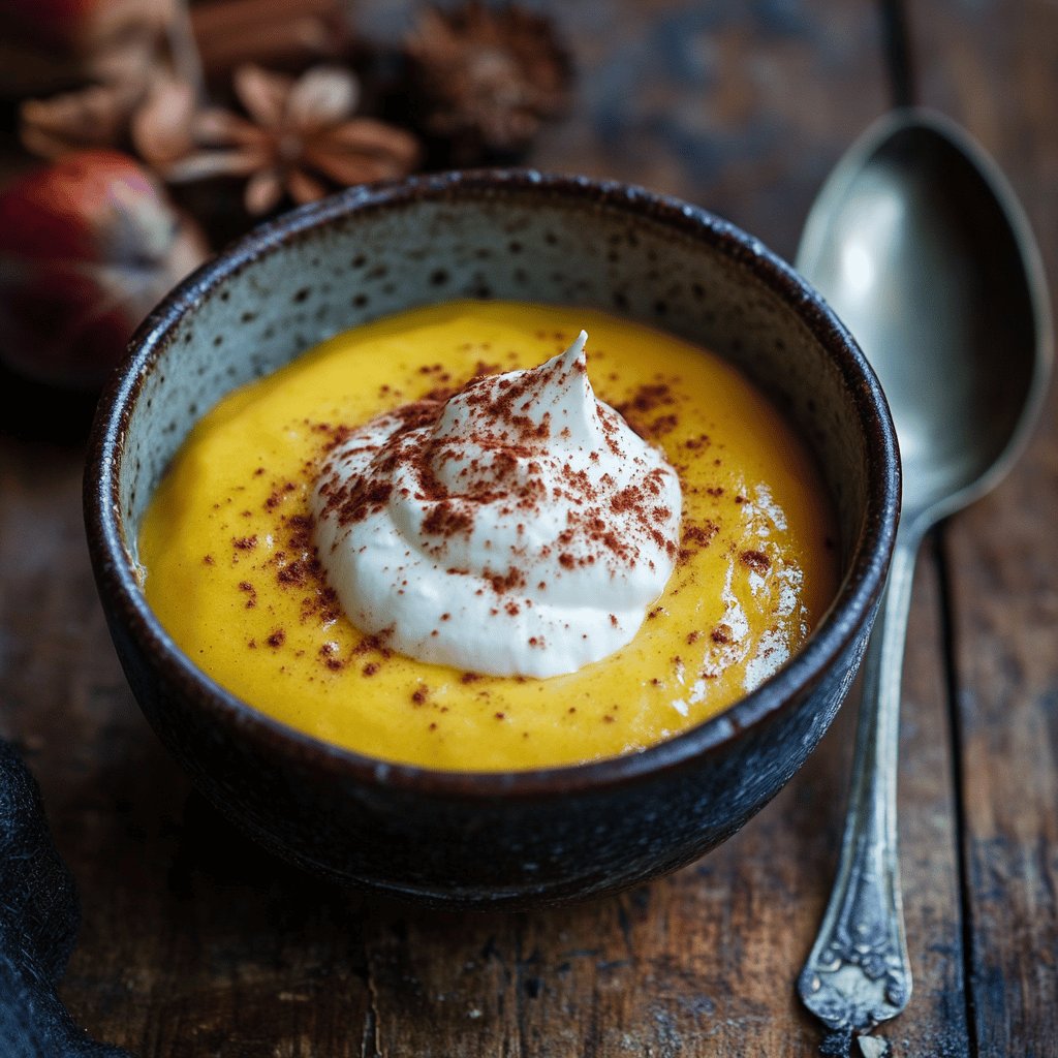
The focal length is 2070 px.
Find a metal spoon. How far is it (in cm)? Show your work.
Position in the image: (956, 445)
Endpoints: (861, 1029), (950, 122)
Size in pixels = √((950 − 861)² + (1029 − 122)²) = 911 px
Actual size ≈ 16.3 cm
Depth = focal length × actual size ÷ size in pixels = 2070 × 16.3 ÷ 911 = 37.0 cm
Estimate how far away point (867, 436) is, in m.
0.287
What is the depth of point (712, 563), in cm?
28.9
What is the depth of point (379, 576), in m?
0.282
